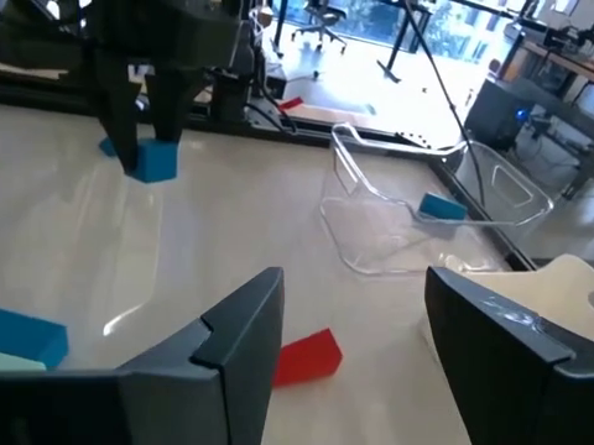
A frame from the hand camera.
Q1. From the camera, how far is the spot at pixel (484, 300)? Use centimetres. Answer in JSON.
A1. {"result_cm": 8.0}

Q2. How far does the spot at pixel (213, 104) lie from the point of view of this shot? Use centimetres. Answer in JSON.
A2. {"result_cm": 61.7}

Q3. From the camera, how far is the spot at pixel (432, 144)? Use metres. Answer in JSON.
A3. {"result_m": 0.743}

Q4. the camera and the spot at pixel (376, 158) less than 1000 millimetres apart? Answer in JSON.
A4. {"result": true}

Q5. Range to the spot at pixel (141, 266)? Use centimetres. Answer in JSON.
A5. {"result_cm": 38.2}

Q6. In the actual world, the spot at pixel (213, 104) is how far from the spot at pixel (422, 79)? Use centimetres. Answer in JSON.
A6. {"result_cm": 421.9}

